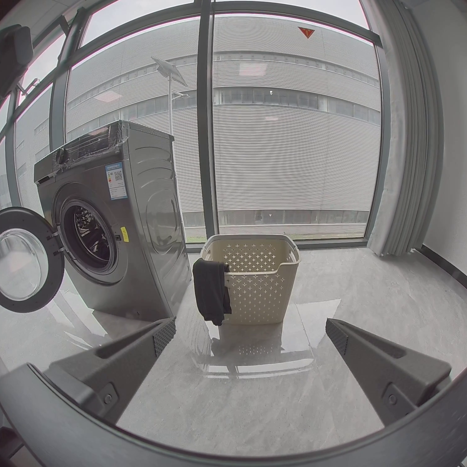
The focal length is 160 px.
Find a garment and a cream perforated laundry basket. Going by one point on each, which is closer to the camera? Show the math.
Garment: pixel (211, 293), depth ≈ 52.7 cm
Cream perforated laundry basket: pixel (263, 263), depth ≈ 81.3 cm
Depths: 52.7 < 81.3
Answer: garment
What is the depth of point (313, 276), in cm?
100.1
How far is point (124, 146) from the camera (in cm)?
35.9
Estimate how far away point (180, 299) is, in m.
0.78
